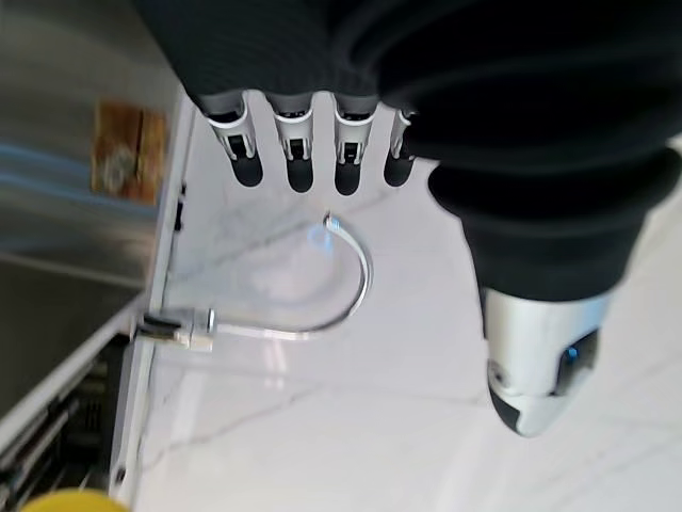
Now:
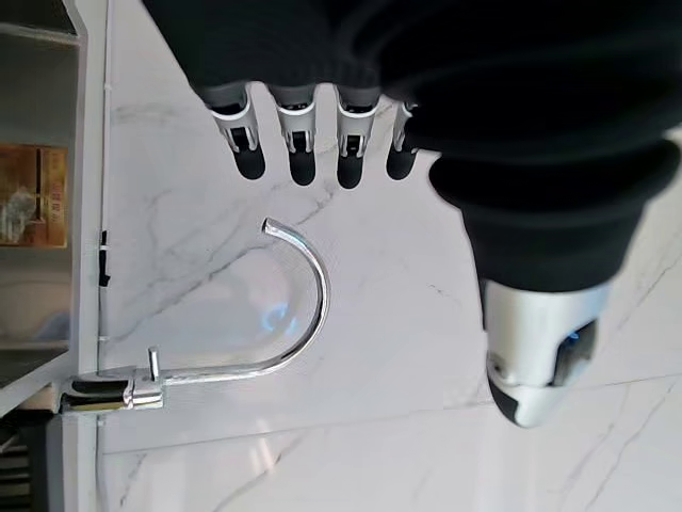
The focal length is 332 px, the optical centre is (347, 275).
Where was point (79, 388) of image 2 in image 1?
[150, 323]
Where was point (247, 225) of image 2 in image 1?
[308, 200]
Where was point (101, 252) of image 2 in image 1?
[179, 203]
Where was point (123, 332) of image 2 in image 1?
[187, 271]
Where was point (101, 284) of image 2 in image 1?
[176, 229]
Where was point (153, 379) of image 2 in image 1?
[208, 328]
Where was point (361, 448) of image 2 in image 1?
[360, 411]
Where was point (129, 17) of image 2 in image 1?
out of view
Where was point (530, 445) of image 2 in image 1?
[511, 449]
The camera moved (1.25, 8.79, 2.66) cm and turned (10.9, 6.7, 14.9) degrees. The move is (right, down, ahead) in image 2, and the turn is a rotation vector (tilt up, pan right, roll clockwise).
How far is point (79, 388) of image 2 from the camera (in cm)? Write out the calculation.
In image 1: (150, 323)
Lens distortion: small
Corrected for the turn = (150, 323) rotated by (-10.9, -6.7, -14.9) degrees = (109, 460)
Shift in y = 460 − 388 = 72 px
Pixels from centre = 460 − 275 = 185 px
Depth = (focal length × move down − pixels from centre × move ahead) ÷ shift = (332 × 8.79 − 185 × 2.66) ÷ 72 = (2918.28 − 492.1) ÷ 72 = 2426.18 ÷ 72 = 33.7 cm
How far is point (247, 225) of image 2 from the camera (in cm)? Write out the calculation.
In image 1: (308, 200)
Lens distortion: small
Corrected for the turn = (308, 200) rotated by (-10.9, -6.7, -14.9) degrees = (259, 280)
Shift in y = 280 − 225 = 55 px
Pixels from centre = 280 − 275 = 5 px
Depth = (focal length × move down − pixels from centre × move ahead) ÷ shift = (332 × 8.79 − 5 × 2.66) ÷ 55 = (2918.28 − 13.3) ÷ 55 = 2904.98 ÷ 55 = 52.8 cm
